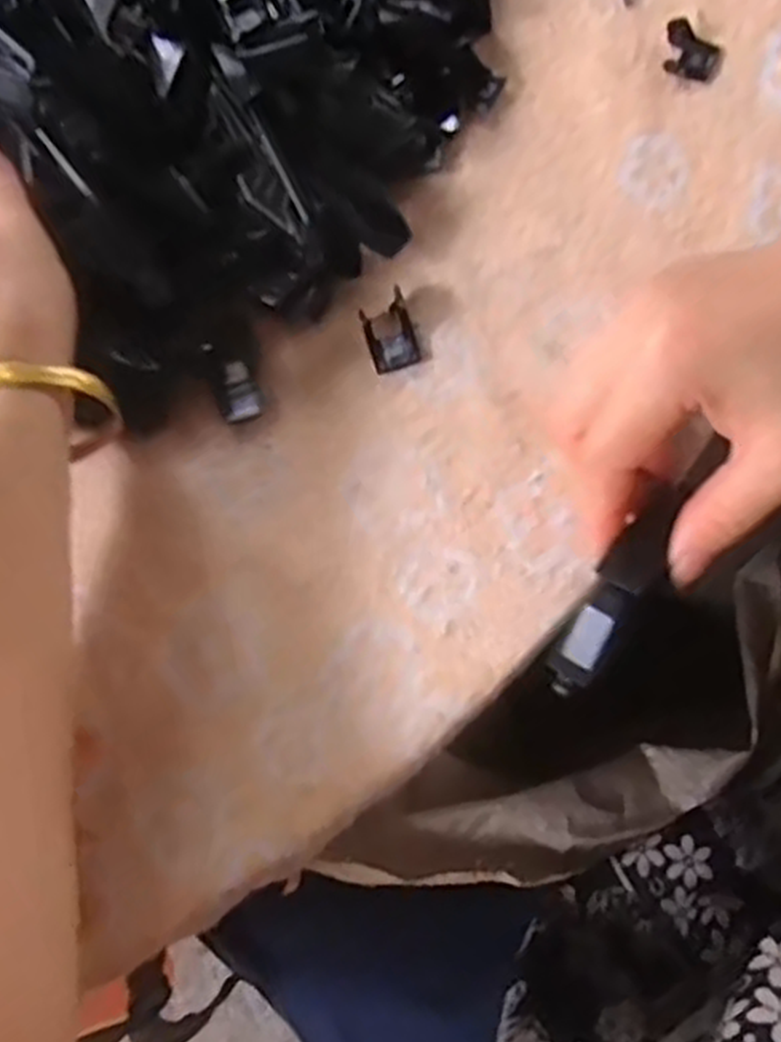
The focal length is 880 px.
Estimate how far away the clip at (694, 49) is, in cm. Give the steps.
Edges: (687, 18), (687, 81)
Physical size ~ 2.5 cm
Size in pixels = 81 - 18 = 63 px
Depth = focal length * physical size / size in pixels = 880 * 2.5 / 63 = 34.9 cm
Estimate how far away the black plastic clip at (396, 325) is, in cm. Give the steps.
Edges: (393, 288), (422, 362)
Physical size ~ 3.0 cm
Size in pixels = sqrt((422 - 393)**2 + (362 - 288)**2) = 79 px
Depth = focal length * physical size / size in pixels = 880 * 3.0 / 79 = 33.4 cm
